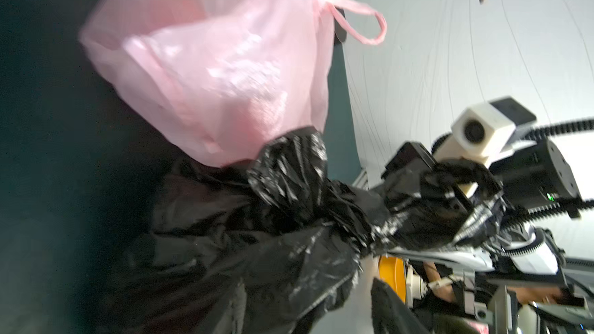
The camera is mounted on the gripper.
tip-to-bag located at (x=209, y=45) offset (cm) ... 6 to the left, 9 up and 9 forward
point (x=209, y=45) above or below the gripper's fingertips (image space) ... above
